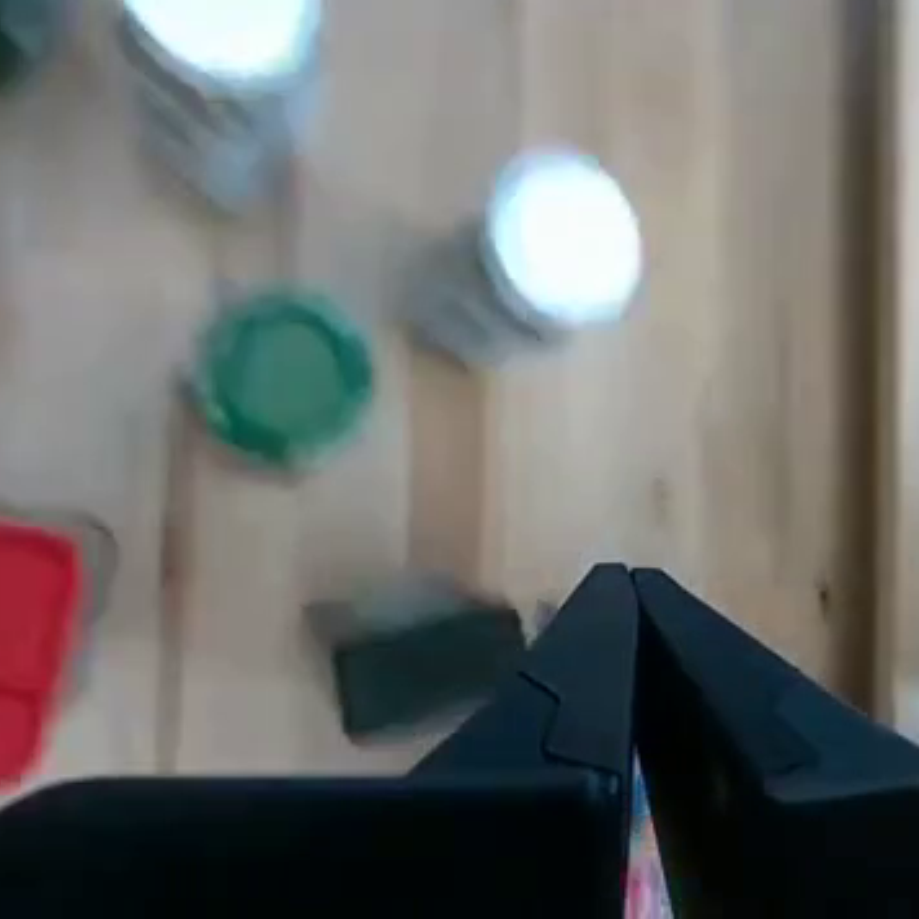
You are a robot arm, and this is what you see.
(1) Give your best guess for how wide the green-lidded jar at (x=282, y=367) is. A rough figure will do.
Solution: 4 cm
